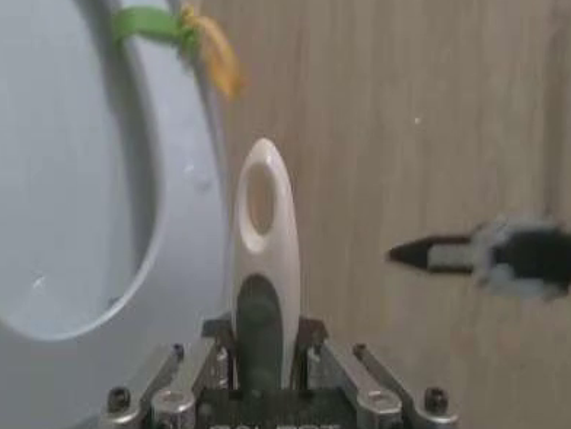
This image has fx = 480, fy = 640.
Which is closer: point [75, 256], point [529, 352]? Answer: Point [75, 256].
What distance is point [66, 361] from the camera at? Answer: 36.2 cm.
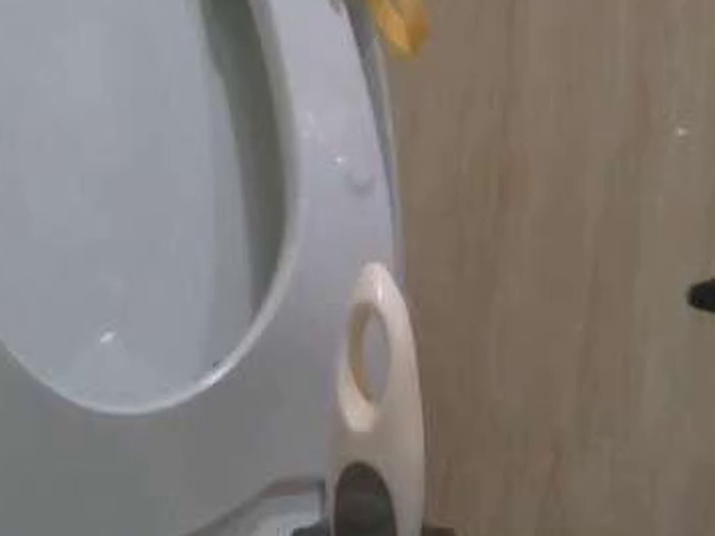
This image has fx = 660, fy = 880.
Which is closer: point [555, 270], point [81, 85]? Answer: Point [81, 85].
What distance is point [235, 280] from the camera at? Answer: 42.1 cm.
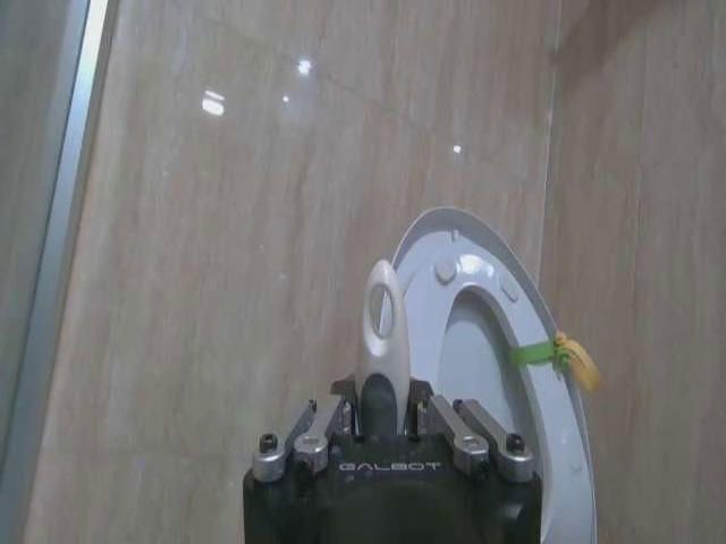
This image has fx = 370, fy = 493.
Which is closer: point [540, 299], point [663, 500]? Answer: Point [540, 299].
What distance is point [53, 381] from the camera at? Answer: 50.4 cm.
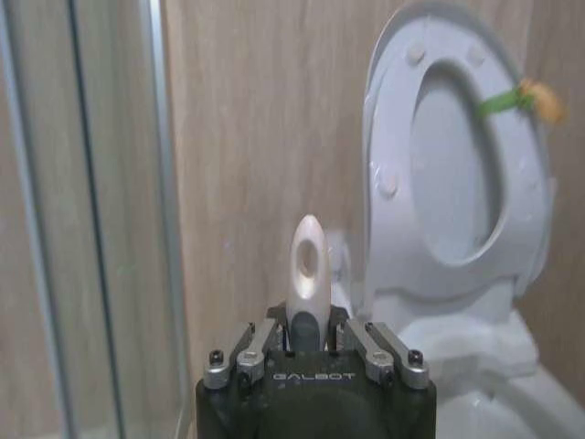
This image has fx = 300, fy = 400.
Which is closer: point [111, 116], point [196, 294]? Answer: Point [111, 116].
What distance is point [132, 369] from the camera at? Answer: 71.5 cm.
